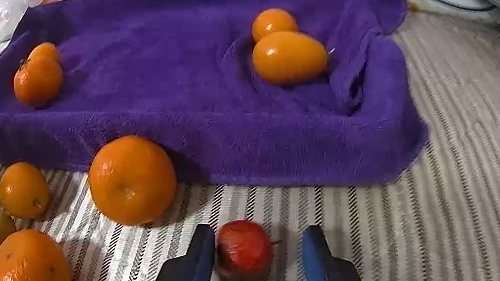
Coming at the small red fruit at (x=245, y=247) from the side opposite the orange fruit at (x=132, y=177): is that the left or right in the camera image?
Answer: Right.
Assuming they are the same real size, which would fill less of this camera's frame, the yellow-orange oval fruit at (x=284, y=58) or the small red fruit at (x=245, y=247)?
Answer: The yellow-orange oval fruit.
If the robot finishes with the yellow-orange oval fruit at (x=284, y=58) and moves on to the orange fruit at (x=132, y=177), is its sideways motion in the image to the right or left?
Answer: Left.
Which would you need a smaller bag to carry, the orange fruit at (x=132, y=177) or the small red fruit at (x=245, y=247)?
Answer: The small red fruit.
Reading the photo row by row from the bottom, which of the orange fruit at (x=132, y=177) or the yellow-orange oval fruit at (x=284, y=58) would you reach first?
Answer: The orange fruit.
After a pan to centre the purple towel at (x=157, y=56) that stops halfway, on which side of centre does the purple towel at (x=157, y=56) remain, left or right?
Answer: Left.
